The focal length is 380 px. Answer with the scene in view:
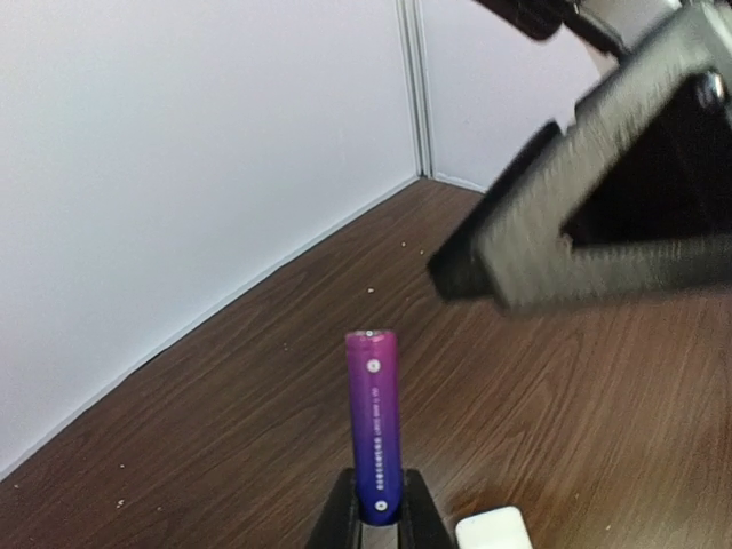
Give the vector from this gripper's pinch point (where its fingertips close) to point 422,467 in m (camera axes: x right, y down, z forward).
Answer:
(0.042, 0.111, 0.228)

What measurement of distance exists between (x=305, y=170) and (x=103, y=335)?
1.329ft

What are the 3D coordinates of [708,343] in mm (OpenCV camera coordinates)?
(410, 71, 348)

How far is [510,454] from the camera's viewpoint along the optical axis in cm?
31.4

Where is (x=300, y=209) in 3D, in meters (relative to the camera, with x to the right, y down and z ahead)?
(-0.126, -0.127, 0.626)

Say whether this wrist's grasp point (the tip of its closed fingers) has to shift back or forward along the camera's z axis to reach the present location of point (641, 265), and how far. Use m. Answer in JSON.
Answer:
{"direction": "back", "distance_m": 0.033}

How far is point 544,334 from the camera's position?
16.39 inches

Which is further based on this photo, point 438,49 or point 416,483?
point 438,49

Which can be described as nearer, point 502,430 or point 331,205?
point 502,430

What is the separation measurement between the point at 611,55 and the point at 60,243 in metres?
0.543

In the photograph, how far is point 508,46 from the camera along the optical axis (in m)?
0.547

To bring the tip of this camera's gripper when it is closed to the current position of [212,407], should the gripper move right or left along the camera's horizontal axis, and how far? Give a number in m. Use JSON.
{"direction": "left", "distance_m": 0.190}

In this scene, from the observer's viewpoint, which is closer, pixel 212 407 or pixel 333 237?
pixel 212 407

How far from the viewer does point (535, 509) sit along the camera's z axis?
269 millimetres

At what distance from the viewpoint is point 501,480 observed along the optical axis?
0.297 metres

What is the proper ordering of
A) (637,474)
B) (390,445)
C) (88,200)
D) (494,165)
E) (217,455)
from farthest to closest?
(494,165) → (88,200) → (217,455) → (637,474) → (390,445)

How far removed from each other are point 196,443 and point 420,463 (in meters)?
0.242

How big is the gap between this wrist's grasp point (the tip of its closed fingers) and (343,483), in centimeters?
1.5

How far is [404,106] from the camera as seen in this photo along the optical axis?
72.3 cm

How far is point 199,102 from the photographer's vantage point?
0.442 m

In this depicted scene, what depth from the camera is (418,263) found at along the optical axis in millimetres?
554

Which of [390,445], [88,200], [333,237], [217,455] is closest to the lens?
[390,445]

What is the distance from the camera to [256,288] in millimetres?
567

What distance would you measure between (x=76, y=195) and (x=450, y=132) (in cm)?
67.7

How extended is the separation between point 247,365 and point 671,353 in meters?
0.512

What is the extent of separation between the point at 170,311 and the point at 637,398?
1.990 feet

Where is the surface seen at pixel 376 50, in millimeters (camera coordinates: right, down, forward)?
(2, -434, 621)
